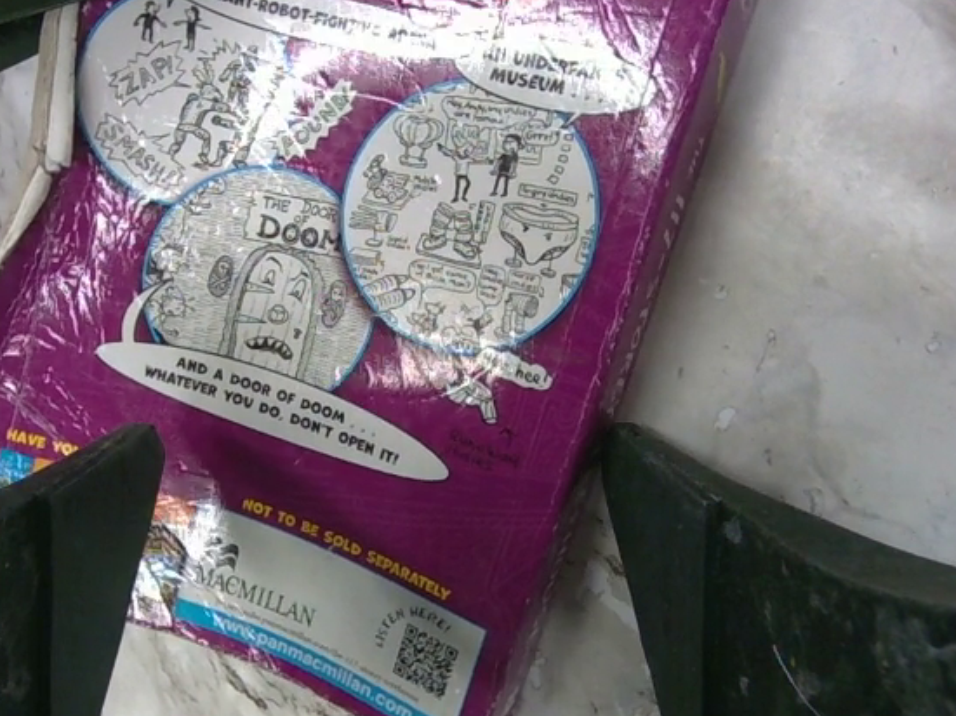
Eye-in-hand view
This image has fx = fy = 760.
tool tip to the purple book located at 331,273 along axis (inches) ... 0.9
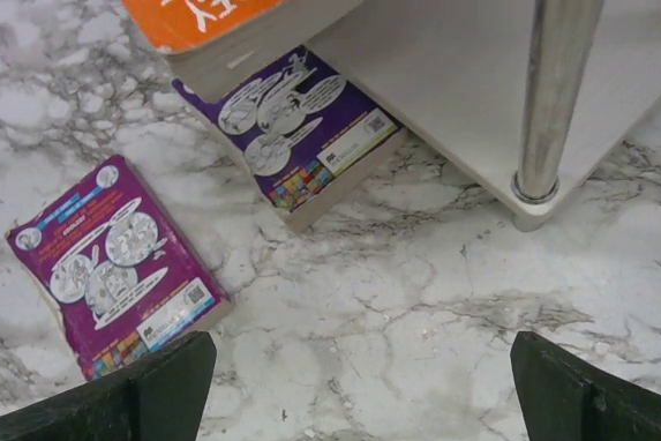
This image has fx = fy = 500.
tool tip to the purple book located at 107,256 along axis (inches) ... 8.7
